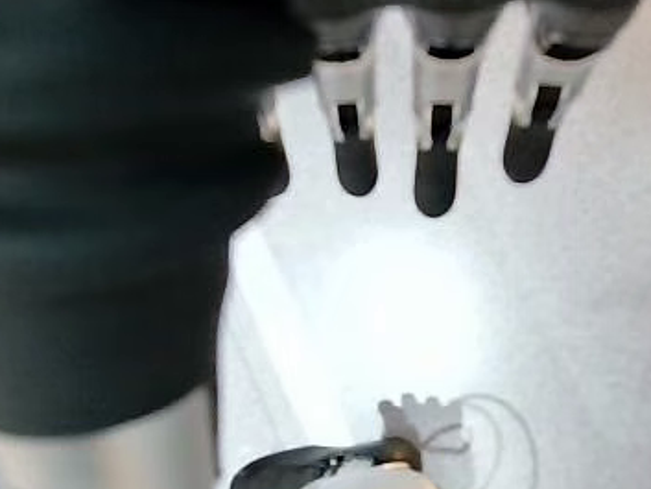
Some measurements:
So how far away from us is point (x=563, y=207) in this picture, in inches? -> 24.2 in
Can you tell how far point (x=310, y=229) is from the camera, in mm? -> 648 mm
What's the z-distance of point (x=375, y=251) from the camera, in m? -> 0.632 m
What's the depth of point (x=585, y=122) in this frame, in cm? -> 63.2 cm
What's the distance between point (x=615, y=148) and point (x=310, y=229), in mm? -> 333 mm
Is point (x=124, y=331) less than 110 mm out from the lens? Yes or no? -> yes
